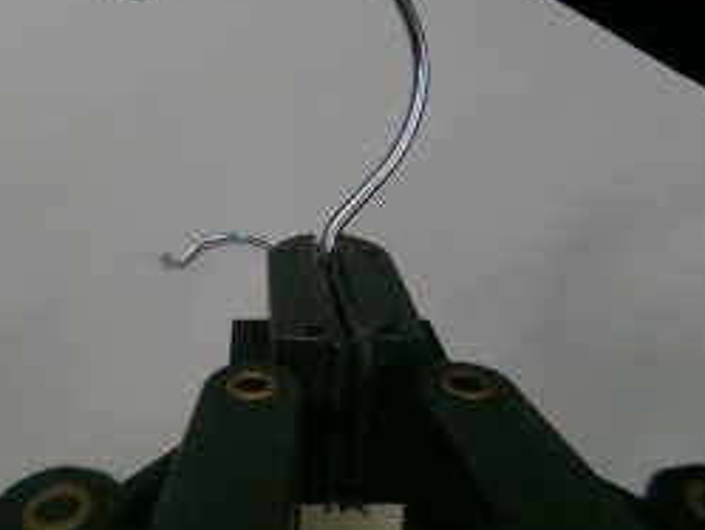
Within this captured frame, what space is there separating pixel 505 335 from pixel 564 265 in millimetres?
49

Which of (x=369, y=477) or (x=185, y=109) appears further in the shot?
(x=185, y=109)

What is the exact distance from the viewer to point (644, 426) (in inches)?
8.89

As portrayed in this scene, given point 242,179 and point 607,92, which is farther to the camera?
point 607,92

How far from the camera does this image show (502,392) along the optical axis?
7.6 centimetres

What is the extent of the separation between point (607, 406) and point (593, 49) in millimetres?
229

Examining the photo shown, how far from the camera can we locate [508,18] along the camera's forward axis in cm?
36.7

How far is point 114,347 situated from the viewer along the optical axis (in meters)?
0.183

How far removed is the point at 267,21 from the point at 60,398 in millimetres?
213

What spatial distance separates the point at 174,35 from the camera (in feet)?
0.908

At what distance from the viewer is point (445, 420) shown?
0.230ft

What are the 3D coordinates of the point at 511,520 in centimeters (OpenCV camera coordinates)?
(1.4, 2.2, 5.6)

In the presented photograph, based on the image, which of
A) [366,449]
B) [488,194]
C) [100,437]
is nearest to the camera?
[366,449]

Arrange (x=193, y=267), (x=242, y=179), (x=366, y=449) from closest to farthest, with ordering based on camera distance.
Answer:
1. (x=366, y=449)
2. (x=193, y=267)
3. (x=242, y=179)

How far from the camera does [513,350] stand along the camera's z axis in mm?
229

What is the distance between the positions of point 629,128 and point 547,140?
0.053 meters

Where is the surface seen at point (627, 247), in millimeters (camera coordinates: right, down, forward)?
(114, -7, 278)

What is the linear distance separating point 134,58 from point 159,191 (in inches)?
3.09

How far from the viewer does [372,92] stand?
0.292 meters

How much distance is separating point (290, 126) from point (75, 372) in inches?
5.48

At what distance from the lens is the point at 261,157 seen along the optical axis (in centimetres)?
24.8

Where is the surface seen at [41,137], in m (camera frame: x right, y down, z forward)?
(-0.119, -0.049, 0.220)
